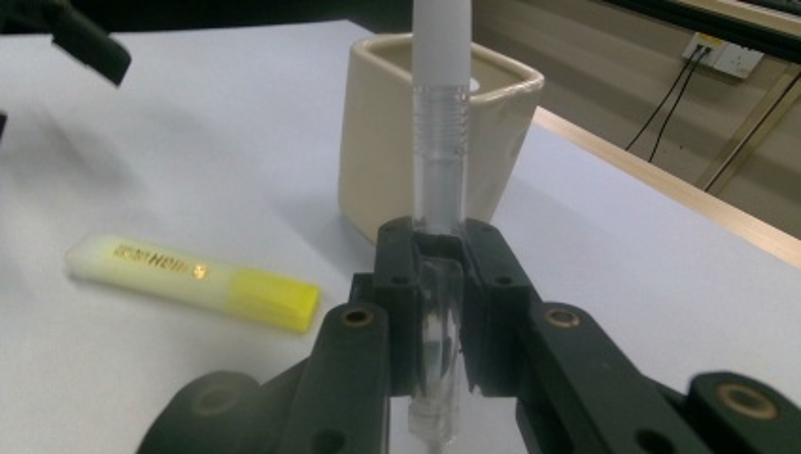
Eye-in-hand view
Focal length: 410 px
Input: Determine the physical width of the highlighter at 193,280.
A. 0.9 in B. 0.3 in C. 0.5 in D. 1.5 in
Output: A
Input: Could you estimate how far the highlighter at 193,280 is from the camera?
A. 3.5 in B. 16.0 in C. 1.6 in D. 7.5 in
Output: D
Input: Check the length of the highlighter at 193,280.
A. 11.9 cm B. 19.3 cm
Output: A
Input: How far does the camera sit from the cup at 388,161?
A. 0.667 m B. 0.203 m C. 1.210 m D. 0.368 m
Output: B
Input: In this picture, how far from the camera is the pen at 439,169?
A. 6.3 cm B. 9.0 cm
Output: B
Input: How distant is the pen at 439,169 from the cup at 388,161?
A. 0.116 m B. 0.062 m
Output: A
